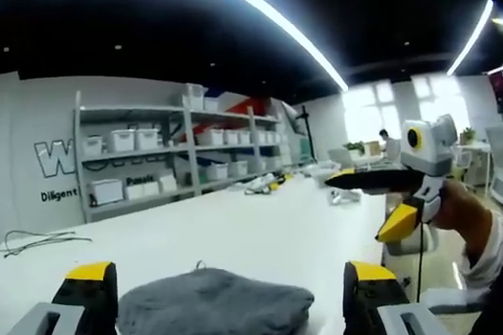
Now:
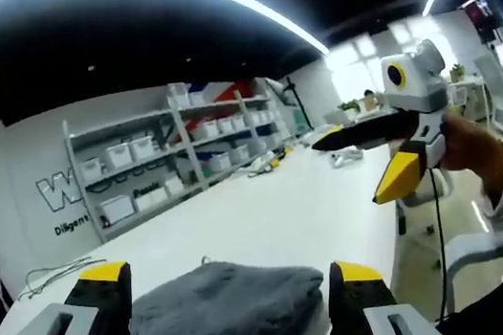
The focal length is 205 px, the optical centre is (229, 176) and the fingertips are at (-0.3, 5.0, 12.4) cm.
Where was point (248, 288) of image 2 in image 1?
[246, 297]
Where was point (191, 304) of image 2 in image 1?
[192, 303]
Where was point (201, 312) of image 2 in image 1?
[203, 311]
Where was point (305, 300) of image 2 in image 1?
[299, 315]
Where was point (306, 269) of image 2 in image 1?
[300, 289]
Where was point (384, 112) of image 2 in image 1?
[395, 166]
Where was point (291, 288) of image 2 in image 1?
[287, 303]
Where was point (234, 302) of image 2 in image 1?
[235, 307]
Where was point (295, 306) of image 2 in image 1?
[290, 319]
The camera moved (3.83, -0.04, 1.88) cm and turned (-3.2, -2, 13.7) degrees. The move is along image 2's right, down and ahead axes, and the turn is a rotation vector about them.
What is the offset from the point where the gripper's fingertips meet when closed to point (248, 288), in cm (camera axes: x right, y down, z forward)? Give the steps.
Match in image 1: (246, 297)
Lens distortion: too large to triangulate
Depth by eye ≈ 18.8 cm
Right of the camera ≈ 1.9 cm
Down from the camera ≈ 11.5 cm
From the fingertips = (right, down, depth) − fingertips = (1.9, 11.5, 18.8) − (-0.3, 5.0, 12.4) = (2.2, 6.5, 6.4) cm
Between the fingers? no
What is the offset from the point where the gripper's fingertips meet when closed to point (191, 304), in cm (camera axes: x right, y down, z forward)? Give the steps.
Match in image 1: (192, 303)
Lens distortion: too large to triangulate
Depth by eye ≈ 18.0 cm
Right of the camera ≈ -3.9 cm
Down from the camera ≈ 13.3 cm
From the fingertips = (right, down, depth) − fingertips = (-3.9, 13.3, 18.0) − (-0.3, 5.0, 12.4) = (-3.6, 8.3, 5.6) cm
Between the fingers? no
